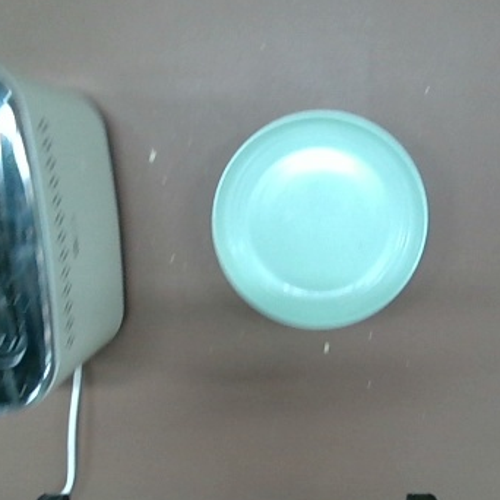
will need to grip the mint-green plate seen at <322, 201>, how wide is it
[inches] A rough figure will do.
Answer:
8 in
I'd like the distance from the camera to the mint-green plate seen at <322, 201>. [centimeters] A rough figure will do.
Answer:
54 cm
